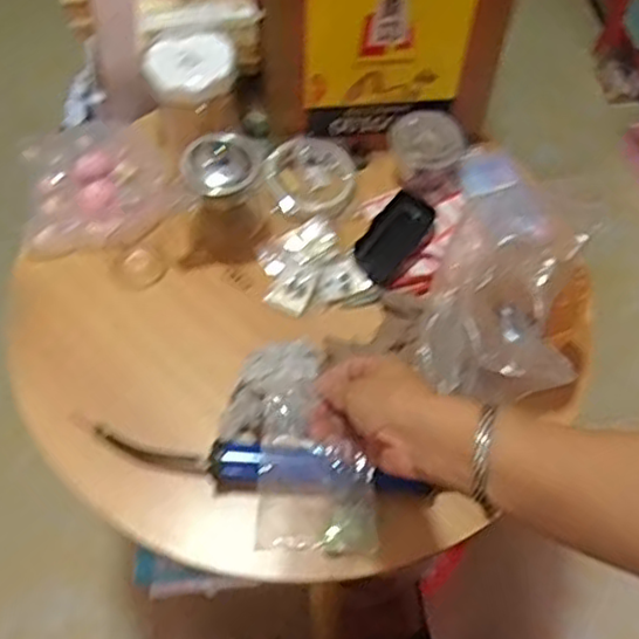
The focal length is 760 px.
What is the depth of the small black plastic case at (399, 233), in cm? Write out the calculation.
Edges: (425, 201), (364, 273)
Real size ≈ 10.1 cm
Size in the image = √((425 - 364)² + (273 - 201)²) = 94 px
Distance from the camera = focal length × real size / size in the image = 760 × 10.1 / 94 = 81.7 cm
